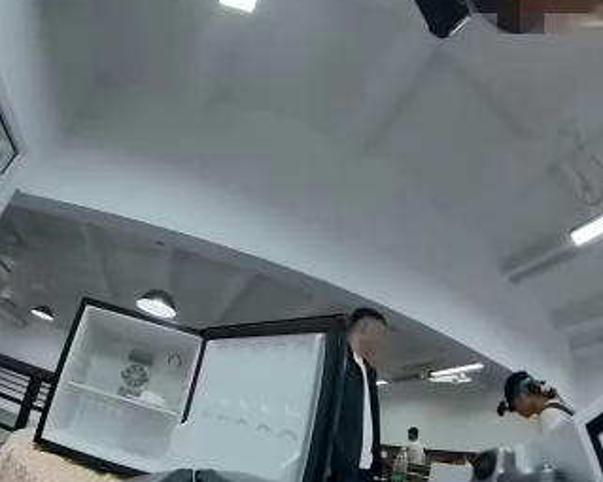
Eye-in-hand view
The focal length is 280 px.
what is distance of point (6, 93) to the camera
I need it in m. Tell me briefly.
Close to 1.1 m.
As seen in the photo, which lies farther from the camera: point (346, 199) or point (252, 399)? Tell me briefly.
The more distant is point (346, 199).
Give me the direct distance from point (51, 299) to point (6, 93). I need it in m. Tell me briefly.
It's about 2.9 m.
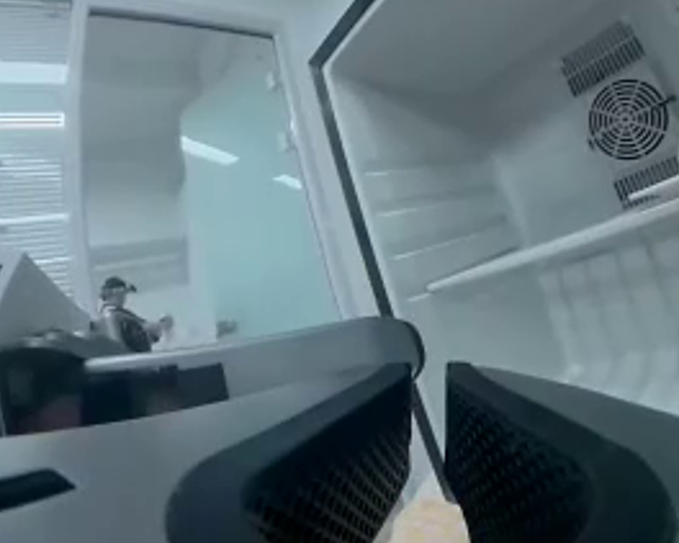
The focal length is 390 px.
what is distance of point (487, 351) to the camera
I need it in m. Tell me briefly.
Close to 0.4 m.
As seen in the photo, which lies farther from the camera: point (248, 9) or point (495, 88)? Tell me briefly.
The more distant is point (248, 9).
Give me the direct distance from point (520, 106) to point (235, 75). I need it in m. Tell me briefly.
It's about 1.6 m.
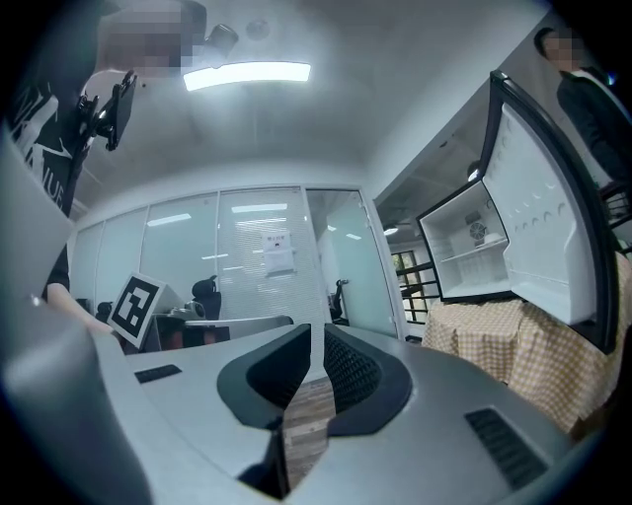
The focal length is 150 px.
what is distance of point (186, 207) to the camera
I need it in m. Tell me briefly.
Close to 1.5 m.
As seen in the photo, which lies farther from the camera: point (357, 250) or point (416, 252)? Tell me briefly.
The more distant is point (416, 252).
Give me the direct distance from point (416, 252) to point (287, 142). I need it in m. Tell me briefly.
It's about 4.2 m.
